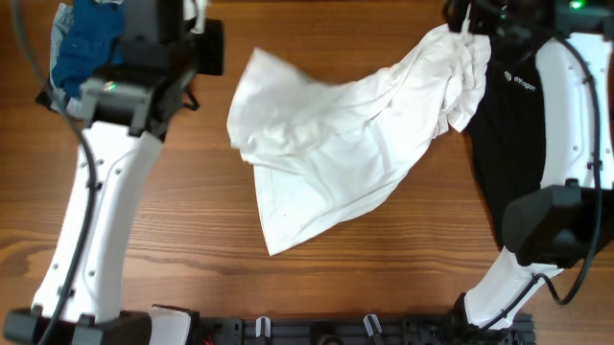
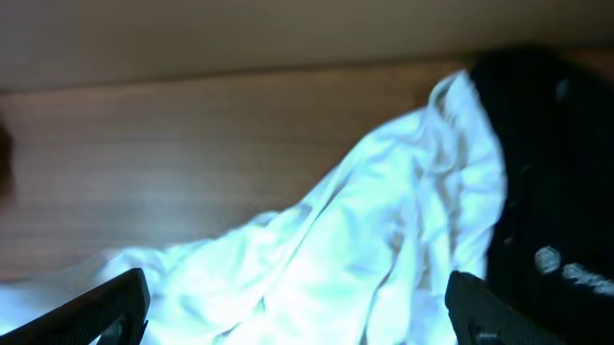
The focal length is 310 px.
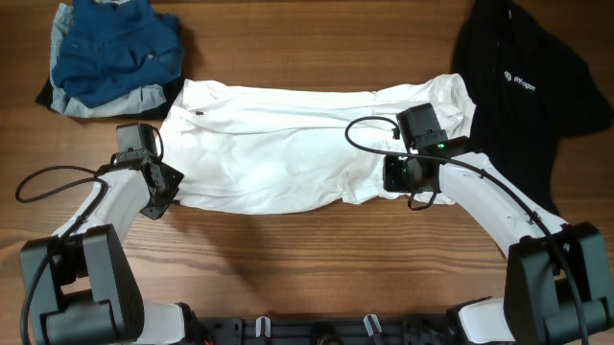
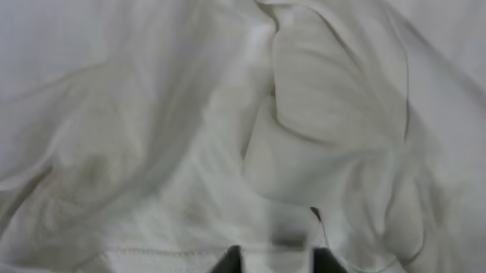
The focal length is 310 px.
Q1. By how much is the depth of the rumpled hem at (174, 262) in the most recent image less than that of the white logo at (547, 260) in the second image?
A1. 143 mm

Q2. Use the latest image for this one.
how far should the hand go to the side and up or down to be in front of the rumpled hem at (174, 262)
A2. Left: 49 mm, down: 31 mm

